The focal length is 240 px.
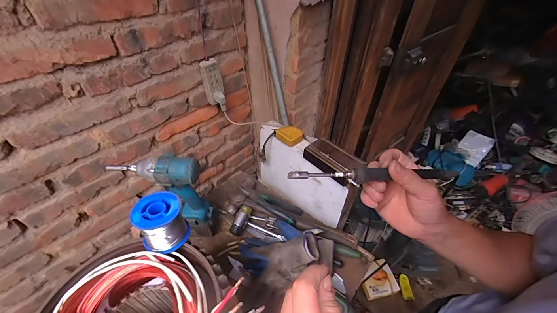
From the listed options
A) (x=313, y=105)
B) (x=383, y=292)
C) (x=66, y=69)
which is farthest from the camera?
(x=383, y=292)

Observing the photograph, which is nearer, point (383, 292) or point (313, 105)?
point (313, 105)

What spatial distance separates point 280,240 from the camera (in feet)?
2.009

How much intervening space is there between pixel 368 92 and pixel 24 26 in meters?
0.928

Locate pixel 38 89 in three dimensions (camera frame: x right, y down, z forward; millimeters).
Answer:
(-473, -132, 482)

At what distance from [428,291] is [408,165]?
4.282 feet

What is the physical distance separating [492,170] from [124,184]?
1.998 meters

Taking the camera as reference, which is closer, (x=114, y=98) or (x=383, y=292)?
(x=114, y=98)

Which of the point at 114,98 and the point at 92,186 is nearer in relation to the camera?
the point at 114,98

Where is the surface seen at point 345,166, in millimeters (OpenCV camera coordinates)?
(165, 25, 607)

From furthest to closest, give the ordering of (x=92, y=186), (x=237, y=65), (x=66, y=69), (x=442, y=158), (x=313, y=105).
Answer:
1. (x=442, y=158)
2. (x=313, y=105)
3. (x=237, y=65)
4. (x=92, y=186)
5. (x=66, y=69)

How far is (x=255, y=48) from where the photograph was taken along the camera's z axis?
821mm

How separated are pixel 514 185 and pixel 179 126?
6.351 ft

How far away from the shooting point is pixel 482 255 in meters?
0.335

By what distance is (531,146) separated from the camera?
1.609 metres

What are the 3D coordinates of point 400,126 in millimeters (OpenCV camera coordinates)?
(590, -146, 1182)

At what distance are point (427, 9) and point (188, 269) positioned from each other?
3.150ft

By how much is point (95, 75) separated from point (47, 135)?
16.5cm

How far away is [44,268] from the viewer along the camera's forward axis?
2.186 feet

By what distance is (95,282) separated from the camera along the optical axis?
31.0 cm

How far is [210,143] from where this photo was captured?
35.50 inches

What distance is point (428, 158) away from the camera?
1.568 m

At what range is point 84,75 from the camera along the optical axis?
525mm
